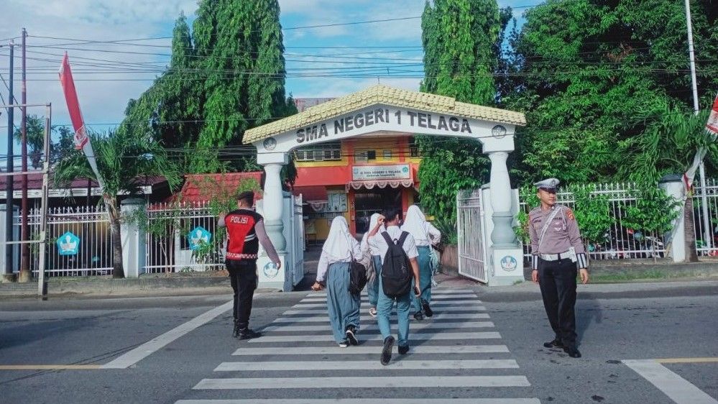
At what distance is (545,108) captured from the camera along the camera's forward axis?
18.4m

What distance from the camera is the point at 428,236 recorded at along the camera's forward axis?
842cm

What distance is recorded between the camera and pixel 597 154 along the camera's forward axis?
1569 cm

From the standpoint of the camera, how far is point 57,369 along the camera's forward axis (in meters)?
5.86

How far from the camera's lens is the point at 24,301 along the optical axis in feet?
40.7

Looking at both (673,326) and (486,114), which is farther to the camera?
(486,114)

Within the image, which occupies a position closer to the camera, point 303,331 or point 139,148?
point 303,331

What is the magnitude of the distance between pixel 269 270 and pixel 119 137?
508cm

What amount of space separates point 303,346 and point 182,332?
85.6 inches

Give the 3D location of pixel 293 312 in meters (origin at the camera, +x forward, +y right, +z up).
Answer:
(9.30, -1.13, -1.90)

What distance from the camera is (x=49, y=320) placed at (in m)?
9.40

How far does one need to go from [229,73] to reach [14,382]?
58.0ft

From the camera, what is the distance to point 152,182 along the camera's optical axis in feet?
53.4

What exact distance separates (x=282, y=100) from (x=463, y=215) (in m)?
11.3

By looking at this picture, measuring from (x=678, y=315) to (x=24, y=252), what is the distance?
14.3 m

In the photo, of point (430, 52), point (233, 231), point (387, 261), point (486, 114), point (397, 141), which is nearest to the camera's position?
point (387, 261)

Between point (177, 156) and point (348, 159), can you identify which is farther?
point (348, 159)

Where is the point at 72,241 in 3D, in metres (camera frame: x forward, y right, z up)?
(13.80, -7.31, -1.02)

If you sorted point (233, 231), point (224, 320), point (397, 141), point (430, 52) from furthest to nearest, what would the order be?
point (397, 141)
point (430, 52)
point (224, 320)
point (233, 231)

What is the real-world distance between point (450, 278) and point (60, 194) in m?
11.2

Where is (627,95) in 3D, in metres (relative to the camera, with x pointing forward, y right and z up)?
(17.38, 8.66, 3.41)

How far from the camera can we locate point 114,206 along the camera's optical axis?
1341 centimetres

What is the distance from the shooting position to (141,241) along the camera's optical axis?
545 inches
